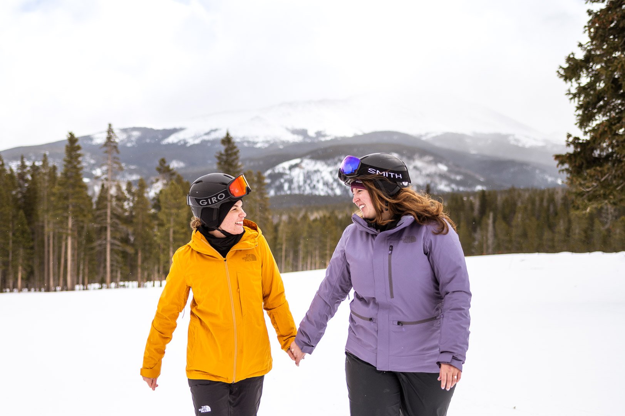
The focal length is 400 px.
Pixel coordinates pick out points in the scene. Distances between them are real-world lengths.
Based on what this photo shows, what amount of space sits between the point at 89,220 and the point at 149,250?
19.7ft

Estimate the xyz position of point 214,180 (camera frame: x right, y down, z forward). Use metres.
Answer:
(-0.72, -0.20, 2.96)

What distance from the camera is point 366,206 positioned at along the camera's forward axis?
281cm

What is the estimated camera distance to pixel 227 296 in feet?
9.11

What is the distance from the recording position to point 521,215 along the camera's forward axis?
73.3 metres

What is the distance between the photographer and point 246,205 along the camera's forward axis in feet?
106

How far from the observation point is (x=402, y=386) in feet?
8.20

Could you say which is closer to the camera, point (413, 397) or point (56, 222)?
point (413, 397)

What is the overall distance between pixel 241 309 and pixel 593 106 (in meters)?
11.5

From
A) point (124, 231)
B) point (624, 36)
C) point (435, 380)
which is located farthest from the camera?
point (124, 231)

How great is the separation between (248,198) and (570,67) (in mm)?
25662

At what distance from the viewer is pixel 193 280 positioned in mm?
2785

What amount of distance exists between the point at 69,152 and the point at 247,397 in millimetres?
31406

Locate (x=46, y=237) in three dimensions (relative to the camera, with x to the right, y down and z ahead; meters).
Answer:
(-23.37, 2.55, 35.31)

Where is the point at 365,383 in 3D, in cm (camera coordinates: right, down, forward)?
(34, 111, 256)

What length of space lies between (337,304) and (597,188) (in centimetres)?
1007

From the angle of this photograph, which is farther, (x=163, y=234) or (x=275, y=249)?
(x=275, y=249)

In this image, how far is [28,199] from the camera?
1535 inches

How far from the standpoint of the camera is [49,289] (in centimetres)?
3453

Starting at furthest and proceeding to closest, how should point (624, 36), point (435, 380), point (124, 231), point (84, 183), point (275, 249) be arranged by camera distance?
1. point (275, 249)
2. point (124, 231)
3. point (84, 183)
4. point (624, 36)
5. point (435, 380)

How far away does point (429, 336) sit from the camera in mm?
2488

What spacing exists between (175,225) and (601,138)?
28.7 metres
